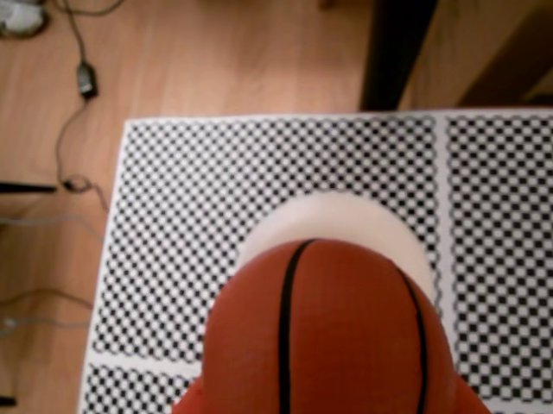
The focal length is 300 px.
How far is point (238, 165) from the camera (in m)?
0.255
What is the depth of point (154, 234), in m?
0.256
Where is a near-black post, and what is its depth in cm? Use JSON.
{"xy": [392, 53], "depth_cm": 19.7}
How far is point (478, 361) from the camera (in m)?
0.201
